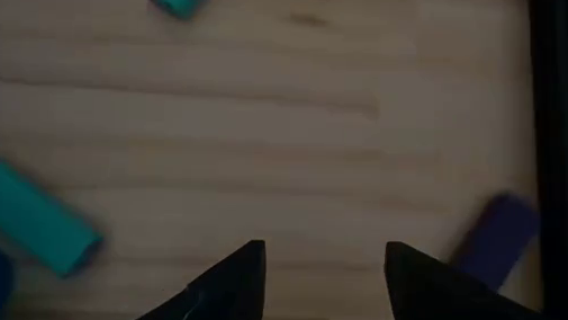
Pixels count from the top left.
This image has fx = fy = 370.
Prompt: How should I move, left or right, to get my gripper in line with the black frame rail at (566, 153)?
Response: right

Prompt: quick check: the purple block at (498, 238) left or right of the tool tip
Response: right

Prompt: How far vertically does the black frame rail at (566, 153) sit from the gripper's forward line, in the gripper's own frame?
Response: 0.004m up

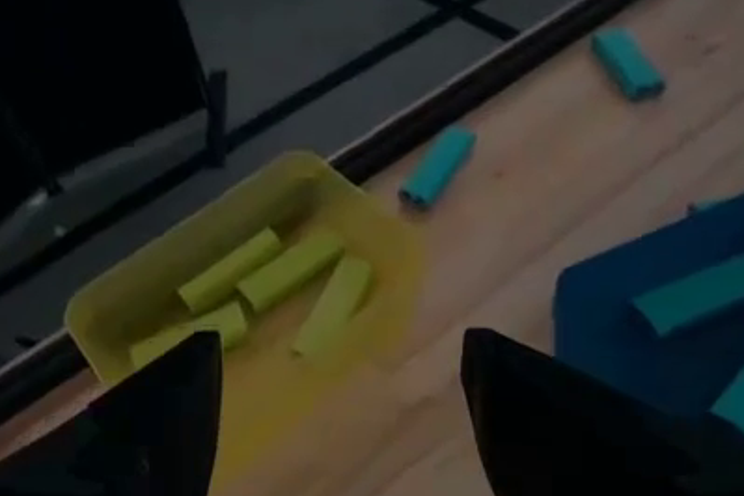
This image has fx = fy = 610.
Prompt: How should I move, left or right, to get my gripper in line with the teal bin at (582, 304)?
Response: right

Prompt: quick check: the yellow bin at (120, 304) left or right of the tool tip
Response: left

